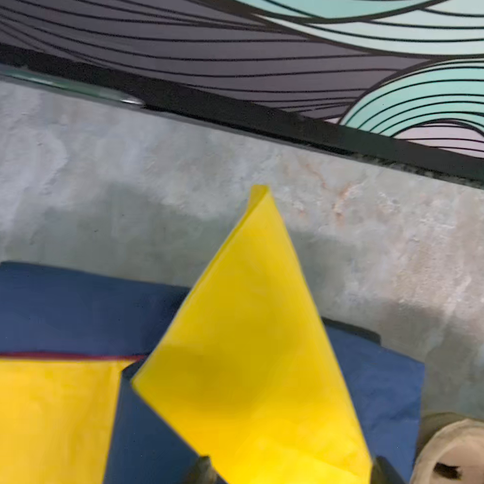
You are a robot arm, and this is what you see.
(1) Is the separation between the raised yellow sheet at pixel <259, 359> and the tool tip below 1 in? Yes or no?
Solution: No
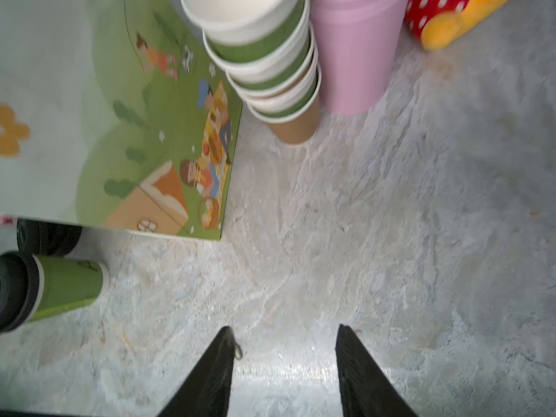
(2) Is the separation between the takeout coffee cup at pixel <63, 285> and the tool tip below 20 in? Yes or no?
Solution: Yes
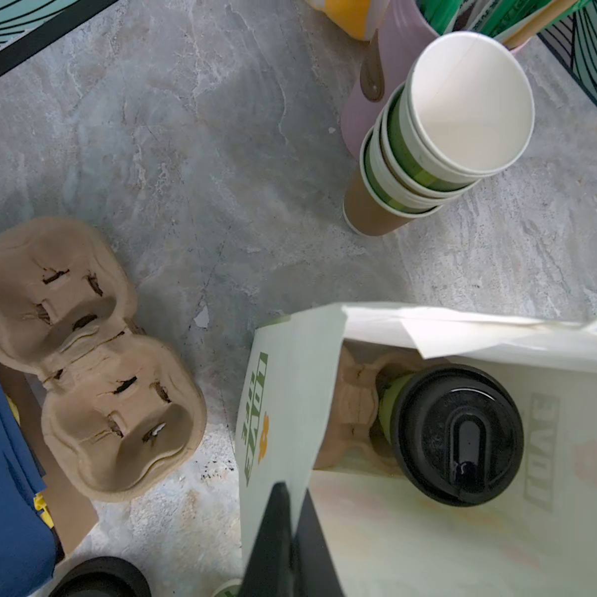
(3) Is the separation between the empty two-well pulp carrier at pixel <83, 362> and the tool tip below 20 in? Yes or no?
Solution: Yes
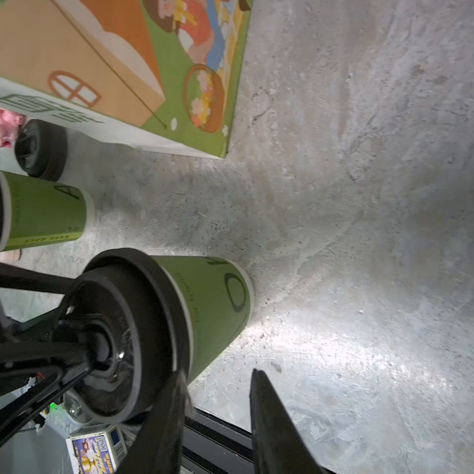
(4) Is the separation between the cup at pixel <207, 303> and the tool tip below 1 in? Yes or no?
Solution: No
